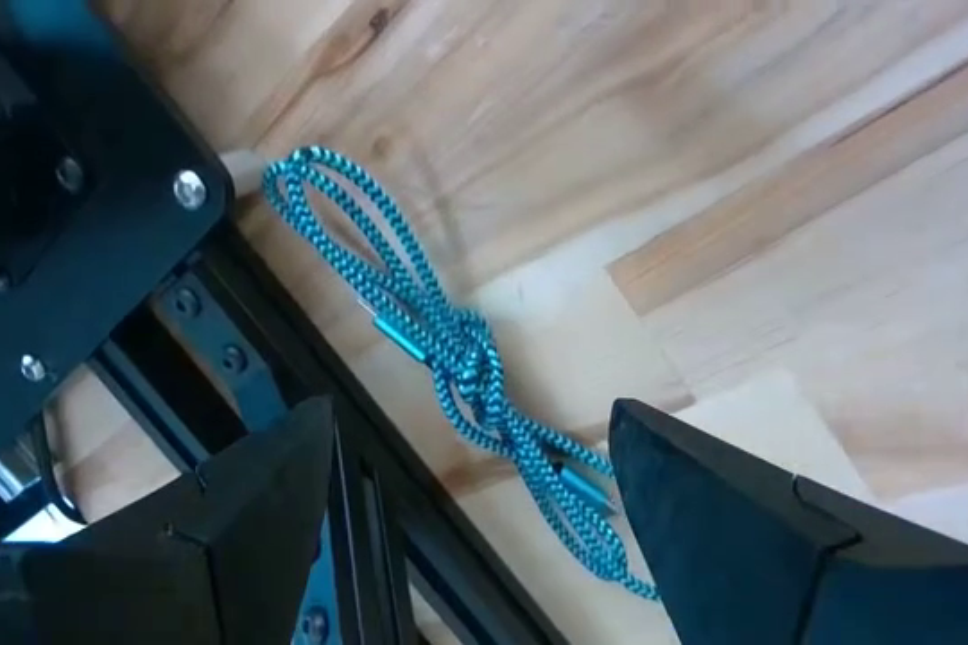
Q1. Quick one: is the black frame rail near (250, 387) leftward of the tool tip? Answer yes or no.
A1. yes

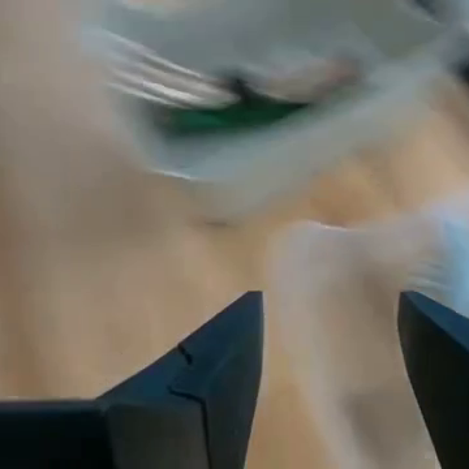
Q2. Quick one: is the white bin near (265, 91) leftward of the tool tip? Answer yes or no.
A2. yes

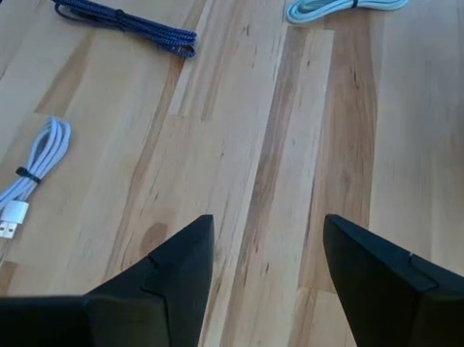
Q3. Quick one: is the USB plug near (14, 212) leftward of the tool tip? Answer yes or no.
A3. yes

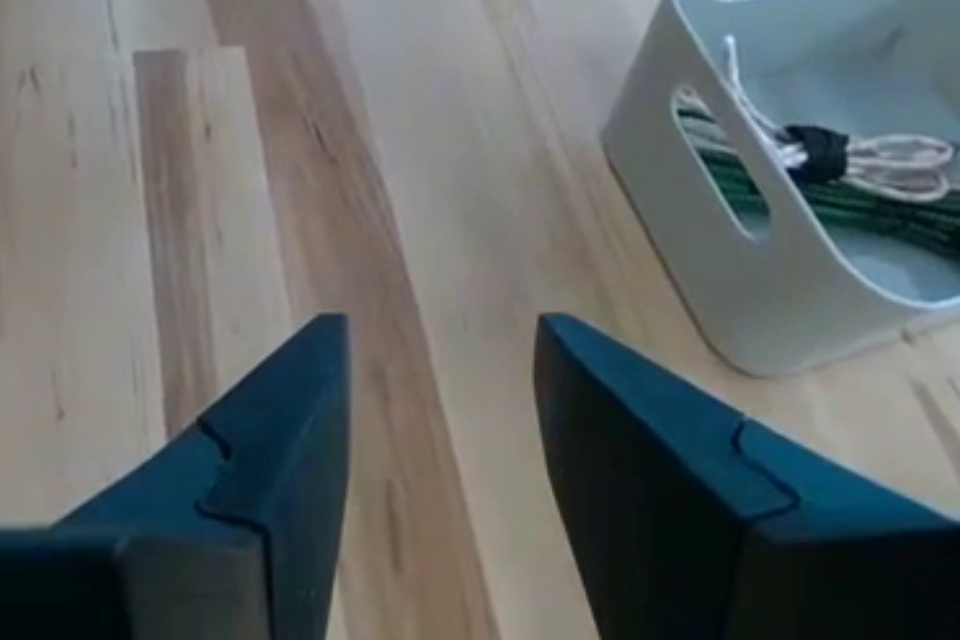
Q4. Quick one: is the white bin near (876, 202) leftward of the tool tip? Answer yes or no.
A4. no

